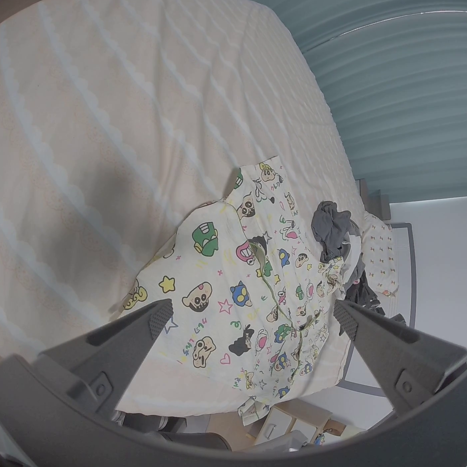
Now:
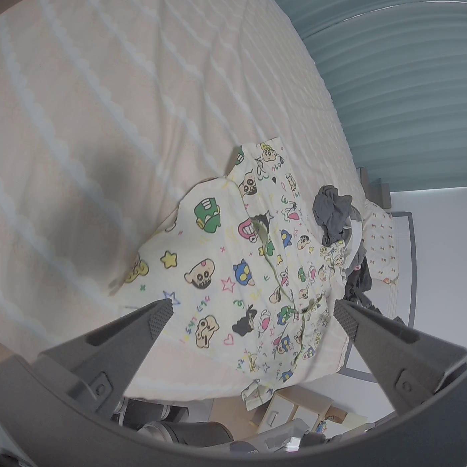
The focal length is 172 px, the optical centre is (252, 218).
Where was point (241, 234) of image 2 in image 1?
[238, 257]
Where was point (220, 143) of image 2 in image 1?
[219, 166]
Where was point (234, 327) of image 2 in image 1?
[231, 347]
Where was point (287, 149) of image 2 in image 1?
[286, 167]
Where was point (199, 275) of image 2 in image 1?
[197, 298]
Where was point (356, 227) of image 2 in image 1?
[355, 241]
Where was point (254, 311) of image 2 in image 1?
[251, 331]
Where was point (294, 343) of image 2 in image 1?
[291, 360]
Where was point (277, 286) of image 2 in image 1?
[274, 305]
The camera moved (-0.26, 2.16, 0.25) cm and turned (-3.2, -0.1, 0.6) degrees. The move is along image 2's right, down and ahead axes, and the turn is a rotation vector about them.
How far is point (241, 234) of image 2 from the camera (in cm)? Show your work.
Match in image 1: (238, 257)
Lens distortion: small
Without the rotation = (238, 257) rotated by (3.2, 0.1, -0.6) degrees = (239, 247)
Parallax in y = 247 - 234 = 13 px
Pixels from centre = 247 - 218 = 29 px
Depth = (focal length * move down - pixels from centre * move ahead) / parallax = (172 * 2.16 - 29 * 0.25) / 13 = (371.52 - 7.25) / 13 = 364.27 / 13 = 28.0 cm
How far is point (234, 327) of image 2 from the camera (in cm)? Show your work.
Match in image 1: (231, 347)
Lens distortion: too large to triangulate
Depth by eye: about 25.4 cm
